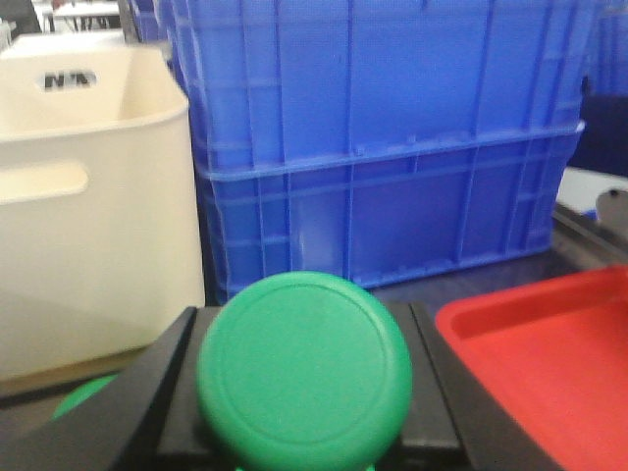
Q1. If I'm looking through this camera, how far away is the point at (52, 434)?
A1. Roughly 2.7 inches

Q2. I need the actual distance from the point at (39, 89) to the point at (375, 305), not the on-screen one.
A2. Roughly 26.3 inches

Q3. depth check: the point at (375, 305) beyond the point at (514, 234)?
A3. No

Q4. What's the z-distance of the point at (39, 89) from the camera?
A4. Roughly 24.7 inches

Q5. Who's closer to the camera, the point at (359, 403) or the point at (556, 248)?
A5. The point at (359, 403)

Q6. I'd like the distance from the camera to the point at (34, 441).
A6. Roughly 2.6 inches

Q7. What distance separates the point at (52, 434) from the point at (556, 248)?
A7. Roughly 25.2 inches

